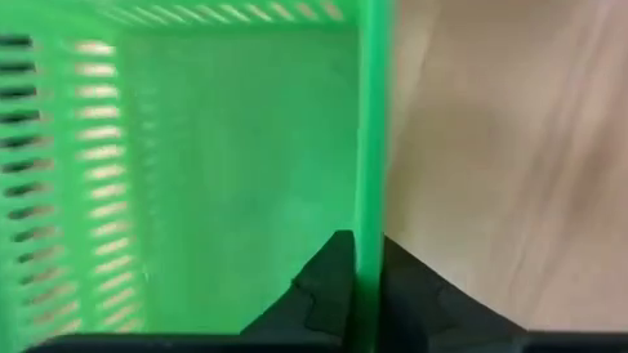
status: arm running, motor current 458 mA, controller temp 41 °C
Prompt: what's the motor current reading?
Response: 458 mA

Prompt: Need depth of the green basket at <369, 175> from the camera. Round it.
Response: 8 cm

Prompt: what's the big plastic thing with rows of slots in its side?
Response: a green basket

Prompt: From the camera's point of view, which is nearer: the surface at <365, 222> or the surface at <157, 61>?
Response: the surface at <365, 222>

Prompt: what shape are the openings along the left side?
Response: they're long, narrow slots with rounded ends.

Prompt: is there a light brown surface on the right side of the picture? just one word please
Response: yes

